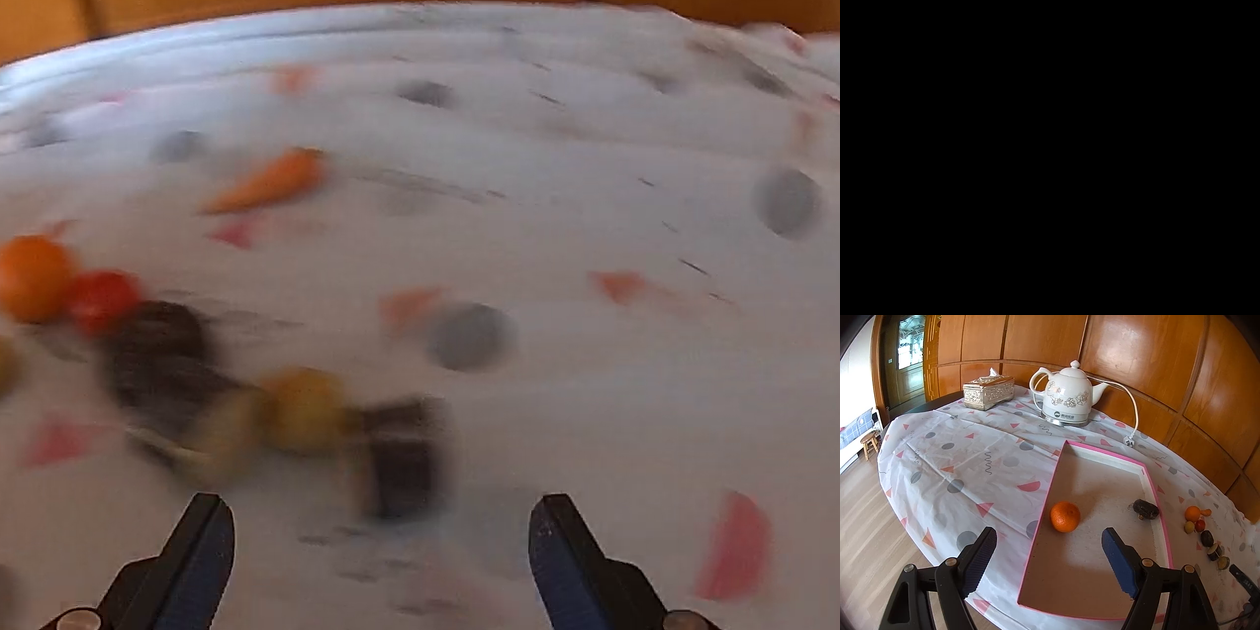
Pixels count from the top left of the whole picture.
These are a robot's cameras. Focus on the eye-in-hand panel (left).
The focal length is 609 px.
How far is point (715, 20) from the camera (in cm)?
38.0
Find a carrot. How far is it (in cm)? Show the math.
Location: (274, 179)
Opposite edges: (212, 213), (324, 158)
Size in pixels = sqrt((324 - 212)^2 + (213 - 158)^2) = 125 px
Actual size ≈ 5.9 cm
Distance = focal length * actual size / size in pixels = 609 * 5.9 / 125 = 28.7 cm
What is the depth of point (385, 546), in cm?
16.3
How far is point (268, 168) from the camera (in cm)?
27.3
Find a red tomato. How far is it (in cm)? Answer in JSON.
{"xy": [103, 301], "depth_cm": 21.4}
